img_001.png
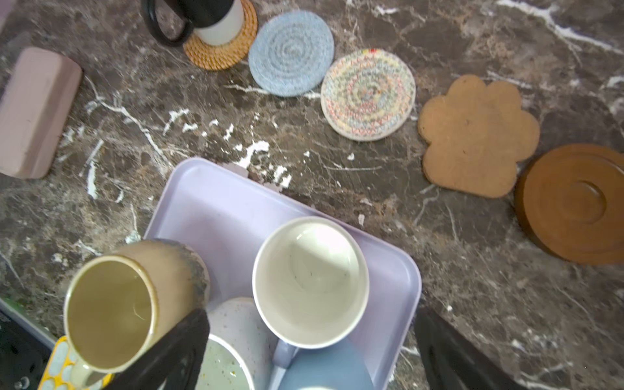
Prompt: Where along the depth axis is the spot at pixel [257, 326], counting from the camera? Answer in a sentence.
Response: In camera coordinates, the spot at pixel [257, 326] has a depth of 0.191 metres.

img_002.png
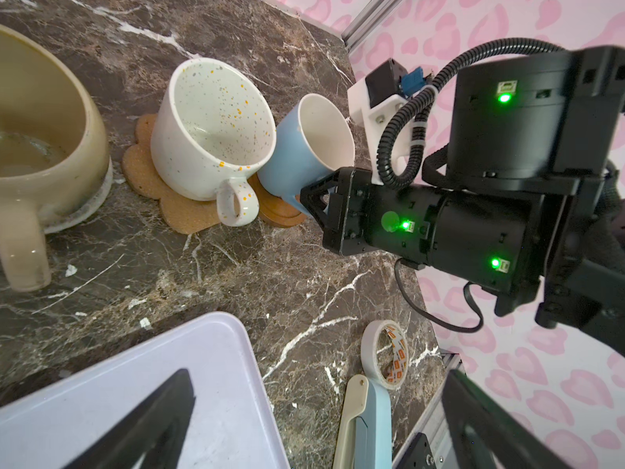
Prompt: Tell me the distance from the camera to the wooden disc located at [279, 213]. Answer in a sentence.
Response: From where the picture was taken, the wooden disc located at [279, 213] is about 0.340 metres away.

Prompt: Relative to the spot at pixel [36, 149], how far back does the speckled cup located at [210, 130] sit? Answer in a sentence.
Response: The difference in camera distance, the speckled cup located at [210, 130] minus the spot at pixel [36, 149], is 0.087 metres.

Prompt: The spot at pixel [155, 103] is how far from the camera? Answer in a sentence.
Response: The estimated depth of the spot at pixel [155, 103] from the camera is 0.282 metres.

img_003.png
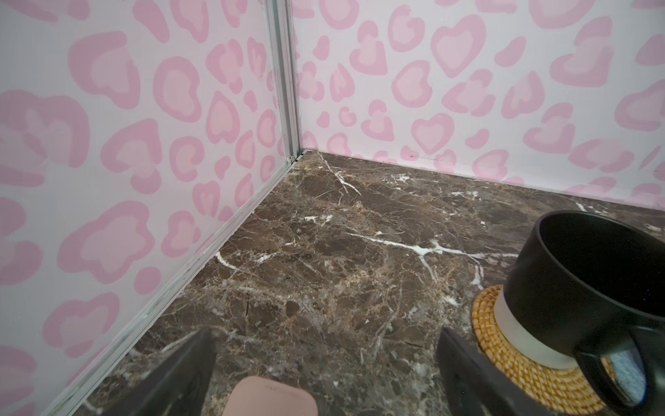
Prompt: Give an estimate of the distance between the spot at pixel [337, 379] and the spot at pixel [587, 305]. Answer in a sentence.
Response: The spot at pixel [587, 305] lies at a distance from the spot at pixel [337, 379] of about 0.185 metres.

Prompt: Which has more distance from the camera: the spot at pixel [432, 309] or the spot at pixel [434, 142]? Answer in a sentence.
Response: Of the pair the spot at pixel [434, 142] and the spot at pixel [432, 309], the one farther out is the spot at pixel [434, 142].

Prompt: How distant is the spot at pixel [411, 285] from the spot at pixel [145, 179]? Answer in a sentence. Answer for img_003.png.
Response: The actual distance between the spot at pixel [145, 179] and the spot at pixel [411, 285] is close to 0.335 metres.

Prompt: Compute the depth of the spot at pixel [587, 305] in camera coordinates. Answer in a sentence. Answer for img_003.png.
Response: The distance between the camera and the spot at pixel [587, 305] comes out to 0.147 metres.

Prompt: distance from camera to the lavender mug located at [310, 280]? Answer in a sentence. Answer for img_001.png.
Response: Looking through the camera, the lavender mug located at [310, 280] is about 0.239 metres away.

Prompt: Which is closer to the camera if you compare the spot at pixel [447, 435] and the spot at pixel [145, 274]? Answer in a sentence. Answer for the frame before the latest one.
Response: Of the spot at pixel [447, 435] and the spot at pixel [145, 274], nearest the camera position is the spot at pixel [145, 274].

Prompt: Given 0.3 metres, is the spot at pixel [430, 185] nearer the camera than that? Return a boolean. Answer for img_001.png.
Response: true

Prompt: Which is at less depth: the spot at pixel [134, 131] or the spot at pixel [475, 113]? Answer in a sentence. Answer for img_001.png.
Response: Of the spot at pixel [475, 113] and the spot at pixel [134, 131], the one nearer the lens is the spot at pixel [475, 113].

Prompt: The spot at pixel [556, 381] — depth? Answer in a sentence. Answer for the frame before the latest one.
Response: The camera sees the spot at pixel [556, 381] at a depth of 0.480 metres.

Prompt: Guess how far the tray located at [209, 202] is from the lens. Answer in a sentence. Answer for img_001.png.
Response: The z-distance from the camera to the tray located at [209, 202] is 0.269 metres.

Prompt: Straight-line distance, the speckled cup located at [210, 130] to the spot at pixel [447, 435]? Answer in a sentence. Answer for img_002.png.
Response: In the real scene, the speckled cup located at [210, 130] and the spot at pixel [447, 435] are separated by 0.610 metres, point to point.

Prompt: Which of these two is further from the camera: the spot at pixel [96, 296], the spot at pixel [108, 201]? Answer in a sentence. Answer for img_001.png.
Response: Comparing the spot at pixel [108, 201] and the spot at pixel [96, 296], the more distant object is the spot at pixel [108, 201].

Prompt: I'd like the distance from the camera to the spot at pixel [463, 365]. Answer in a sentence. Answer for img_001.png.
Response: Relative to the camera, the spot at pixel [463, 365] sits at a depth of 0.065 metres.

